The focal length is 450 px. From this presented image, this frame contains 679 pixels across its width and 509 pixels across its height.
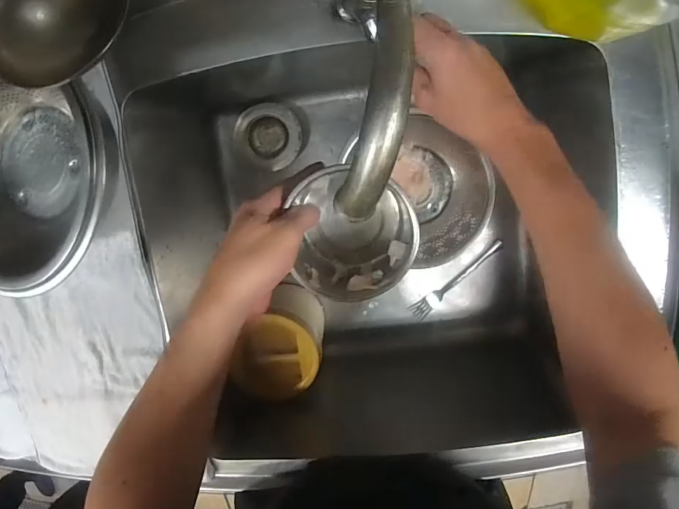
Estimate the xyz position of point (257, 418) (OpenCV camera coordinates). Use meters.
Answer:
(-0.127, 0.255, 0.659)

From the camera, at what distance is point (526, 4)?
1.233ft

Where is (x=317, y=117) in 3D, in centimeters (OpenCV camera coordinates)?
(-3.2, -21.9, 69.3)

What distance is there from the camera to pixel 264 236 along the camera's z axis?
352mm

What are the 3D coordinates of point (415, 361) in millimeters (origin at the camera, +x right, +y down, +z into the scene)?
(149, 204, 847)

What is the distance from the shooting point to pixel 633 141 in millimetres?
401

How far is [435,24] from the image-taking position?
1.085ft

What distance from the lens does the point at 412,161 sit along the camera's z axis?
657 mm

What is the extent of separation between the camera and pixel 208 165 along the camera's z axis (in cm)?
68.2

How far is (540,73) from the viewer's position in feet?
1.74

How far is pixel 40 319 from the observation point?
0.47 meters

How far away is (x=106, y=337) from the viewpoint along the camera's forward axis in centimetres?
47.5

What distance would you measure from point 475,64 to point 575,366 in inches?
9.50

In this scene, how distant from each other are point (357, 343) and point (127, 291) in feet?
1.59

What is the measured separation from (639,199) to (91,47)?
54.4cm
